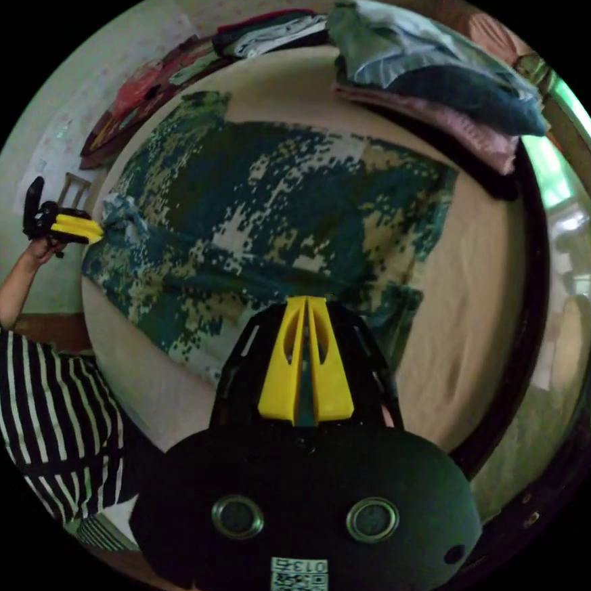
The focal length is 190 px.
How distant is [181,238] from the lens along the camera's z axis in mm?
256

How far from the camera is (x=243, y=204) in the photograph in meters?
0.238

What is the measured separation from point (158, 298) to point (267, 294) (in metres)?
0.193

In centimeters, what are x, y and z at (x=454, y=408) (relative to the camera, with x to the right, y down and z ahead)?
(21.2, 15.1, 16.9)

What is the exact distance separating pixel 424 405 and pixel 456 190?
0.965 ft

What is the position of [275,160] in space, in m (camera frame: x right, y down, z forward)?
(-0.030, -0.194, 0.232)

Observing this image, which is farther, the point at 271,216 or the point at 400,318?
the point at 271,216

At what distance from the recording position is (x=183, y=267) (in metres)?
0.250

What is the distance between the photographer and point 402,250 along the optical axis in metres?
0.187

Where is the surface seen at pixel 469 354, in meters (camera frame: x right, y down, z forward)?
(0.221, 0.074, 0.170)

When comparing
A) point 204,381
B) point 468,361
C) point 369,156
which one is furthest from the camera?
point 204,381

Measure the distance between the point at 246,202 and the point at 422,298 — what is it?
0.828 feet

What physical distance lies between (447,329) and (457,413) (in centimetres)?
12.8

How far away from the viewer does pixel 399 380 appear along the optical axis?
0.189m

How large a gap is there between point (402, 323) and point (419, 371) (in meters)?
0.069

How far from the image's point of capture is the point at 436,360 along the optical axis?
18.0cm

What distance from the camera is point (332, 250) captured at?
20.9 centimetres

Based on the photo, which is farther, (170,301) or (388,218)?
(170,301)

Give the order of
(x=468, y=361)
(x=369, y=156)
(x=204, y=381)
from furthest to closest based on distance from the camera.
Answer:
(x=204, y=381) → (x=369, y=156) → (x=468, y=361)

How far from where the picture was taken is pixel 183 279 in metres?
0.249

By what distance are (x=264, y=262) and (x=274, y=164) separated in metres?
0.147

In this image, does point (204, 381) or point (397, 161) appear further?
point (204, 381)

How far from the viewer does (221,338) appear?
0.761 feet
